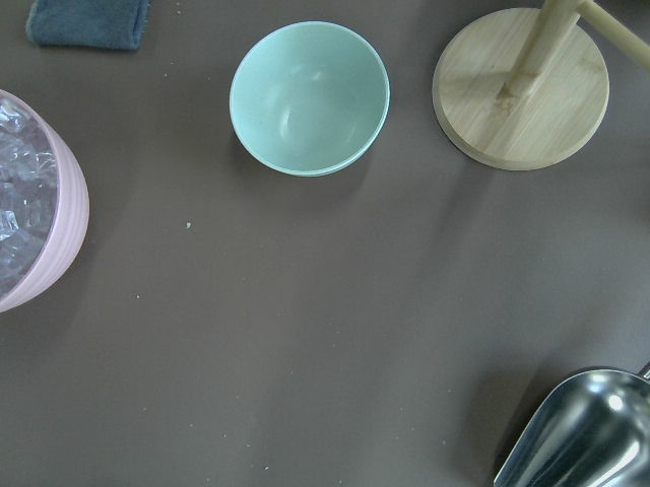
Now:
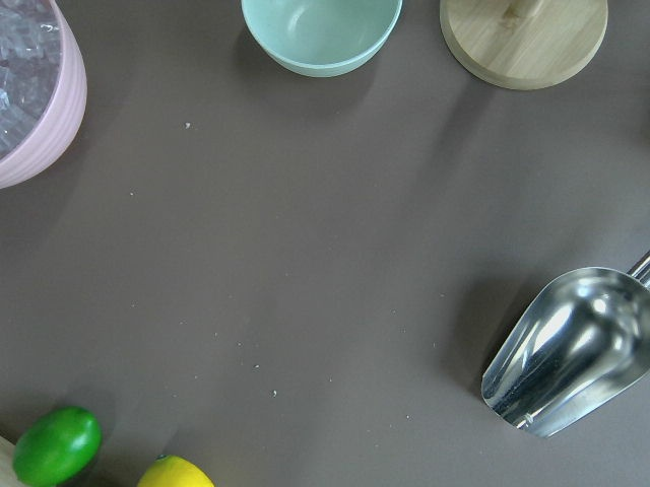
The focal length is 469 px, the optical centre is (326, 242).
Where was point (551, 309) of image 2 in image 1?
[563, 410]
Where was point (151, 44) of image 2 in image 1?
[150, 145]
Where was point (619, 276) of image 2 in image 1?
[631, 377]
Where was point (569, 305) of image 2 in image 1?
[581, 404]
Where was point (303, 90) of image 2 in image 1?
[299, 184]
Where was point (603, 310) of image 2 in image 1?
[619, 408]
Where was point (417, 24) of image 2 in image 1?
[410, 108]
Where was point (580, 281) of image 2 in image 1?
[593, 378]
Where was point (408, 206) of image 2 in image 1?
[410, 298]
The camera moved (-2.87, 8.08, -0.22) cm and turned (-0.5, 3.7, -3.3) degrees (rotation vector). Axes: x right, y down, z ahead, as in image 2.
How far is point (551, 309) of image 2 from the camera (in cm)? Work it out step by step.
Same point in image 1: (563, 410)
Lens distortion: small
With the camera's turn undone = (563, 410) rotated by (0.5, -3.7, 3.3) degrees = (516, 413)
Shift in y = 413 − 309 = 104 px
Pixels from centre = 413 − 242 = 171 px
Depth = (focal length × move down − pixels from centre × move ahead) / shift = (469 × 8.08 − 171 × (-0.22)) / 104 = (3789.52 − (-37.62)) / 104 = 3827.14 / 104 = 36.8 cm
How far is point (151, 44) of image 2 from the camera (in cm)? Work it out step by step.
Same point in image 1: (150, 145)
Lens distortion: small
With the camera's turn undone = (150, 145) rotated by (0.5, -3.7, 3.3) degrees = (120, 127)
Shift in y = 127 − 44 = 83 px
Pixels from centre = 127 − 242 = -115 px
Depth = (focal length × move down − pixels from centre × move ahead) / shift = (469 × 8.08 − (-115) × (-0.22)) / 83 = (3789.52 − 25.3) / 83 = 3764.22 / 83 = 45.4 cm
